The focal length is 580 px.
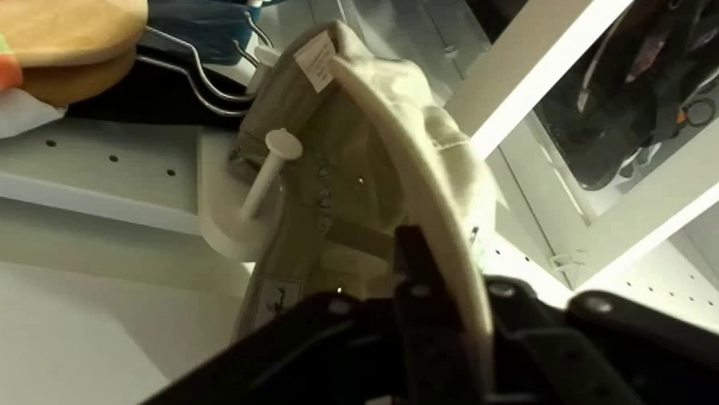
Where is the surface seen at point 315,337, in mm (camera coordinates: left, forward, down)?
(8, 108, 25)

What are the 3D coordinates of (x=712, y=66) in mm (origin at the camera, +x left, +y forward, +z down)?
(-248, 426, -96)

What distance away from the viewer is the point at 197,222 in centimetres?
31.5

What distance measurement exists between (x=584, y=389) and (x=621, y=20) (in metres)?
0.484

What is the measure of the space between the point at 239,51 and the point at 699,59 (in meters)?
0.332

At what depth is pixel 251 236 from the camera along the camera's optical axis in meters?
0.291

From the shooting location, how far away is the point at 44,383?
0.244m

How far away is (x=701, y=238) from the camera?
0.646 metres

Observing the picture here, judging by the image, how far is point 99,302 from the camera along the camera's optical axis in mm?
278

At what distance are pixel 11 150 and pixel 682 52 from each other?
455mm

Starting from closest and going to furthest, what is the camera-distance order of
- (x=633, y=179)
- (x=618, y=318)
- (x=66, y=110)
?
(x=618, y=318), (x=66, y=110), (x=633, y=179)

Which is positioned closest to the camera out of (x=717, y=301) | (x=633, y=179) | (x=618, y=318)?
(x=618, y=318)

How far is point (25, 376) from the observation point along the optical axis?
241 mm

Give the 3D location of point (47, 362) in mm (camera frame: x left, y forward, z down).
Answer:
(137, 249, 70)

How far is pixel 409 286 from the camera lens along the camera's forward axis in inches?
5.11

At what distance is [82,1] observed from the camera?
269 millimetres

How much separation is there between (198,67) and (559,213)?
336 millimetres

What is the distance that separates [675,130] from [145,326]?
1.309 feet

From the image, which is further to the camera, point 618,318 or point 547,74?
point 547,74

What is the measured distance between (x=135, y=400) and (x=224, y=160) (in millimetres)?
129

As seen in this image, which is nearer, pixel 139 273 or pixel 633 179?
pixel 139 273

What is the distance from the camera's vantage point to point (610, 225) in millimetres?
460

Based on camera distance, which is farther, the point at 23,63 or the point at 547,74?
the point at 547,74
